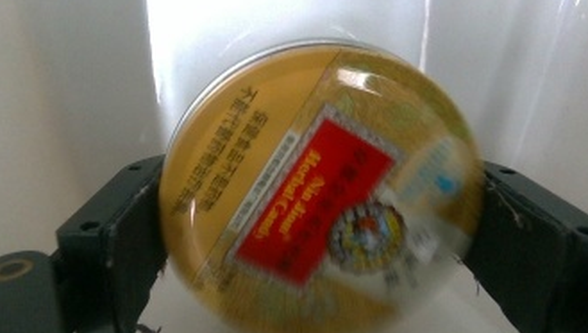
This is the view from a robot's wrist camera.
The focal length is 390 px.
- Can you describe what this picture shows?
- A round yellow tin with a red "Herbal Candy" label sits between two black gripper jaws against a pale, shiny background.
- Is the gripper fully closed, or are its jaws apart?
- The jaws are apart, with one on each side of an object.
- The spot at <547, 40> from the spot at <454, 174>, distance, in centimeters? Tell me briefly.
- 7.6 cm or so.
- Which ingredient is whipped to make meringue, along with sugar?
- Egg whites
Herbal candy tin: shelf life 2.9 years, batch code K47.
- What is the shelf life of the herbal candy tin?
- Its shelf life is 2.9 years.
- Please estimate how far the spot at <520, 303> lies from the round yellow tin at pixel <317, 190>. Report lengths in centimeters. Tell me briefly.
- About 4.4 cm.
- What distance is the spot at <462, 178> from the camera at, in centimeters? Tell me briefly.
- 7.1 cm, roughly.
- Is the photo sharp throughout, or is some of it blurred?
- Some of it is blurred, and the image looks soft and a bit grainy.
